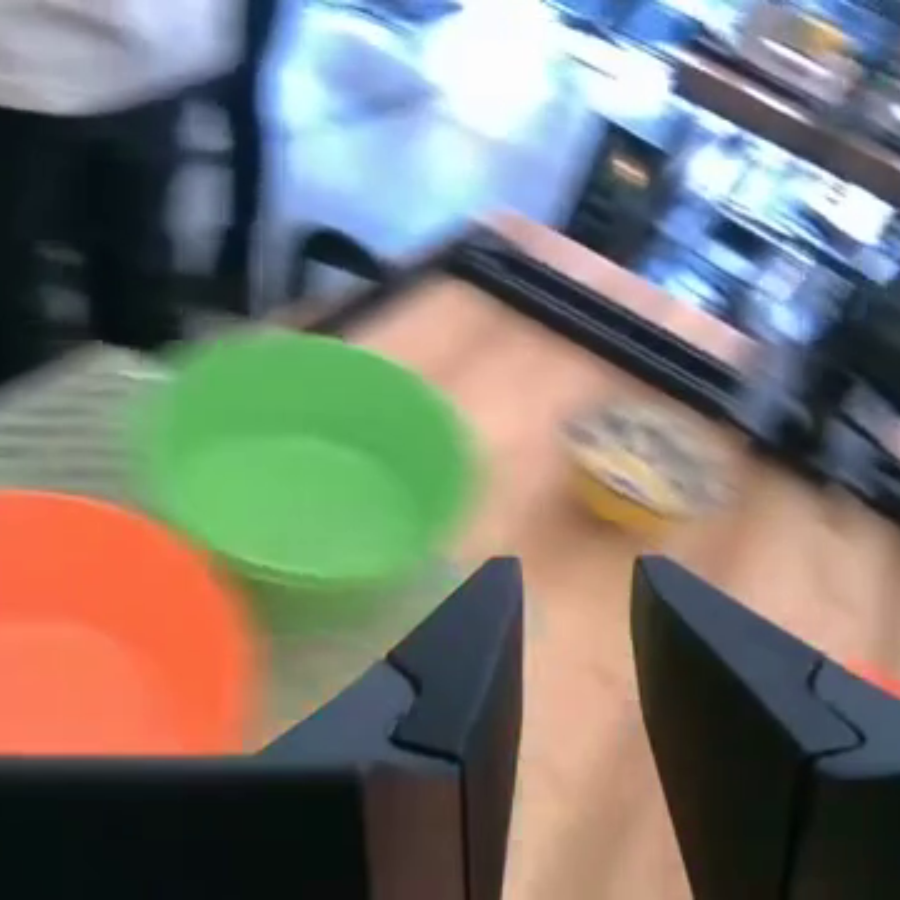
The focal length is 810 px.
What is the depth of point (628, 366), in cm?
74.7
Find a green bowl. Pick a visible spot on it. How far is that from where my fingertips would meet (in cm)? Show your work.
Where the fingertips would meet: at (583, 599), depth: about 11.0 cm
Green bowl: at (306, 463), depth: about 32.8 cm
Forward = object depth - fingertip depth = 32.8 - 11.0 = 21.8 cm
Right of the fingertips: about -9.2 cm
Down from the fingertips: about -1.7 cm
Distance = sqrt(forward^2 + right^2 + down^2) = sqrt(21.8^2 + (-9.2)^2 + (-1.7)^2) = 23.7 cm
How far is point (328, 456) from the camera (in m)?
0.33
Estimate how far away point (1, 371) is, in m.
0.89
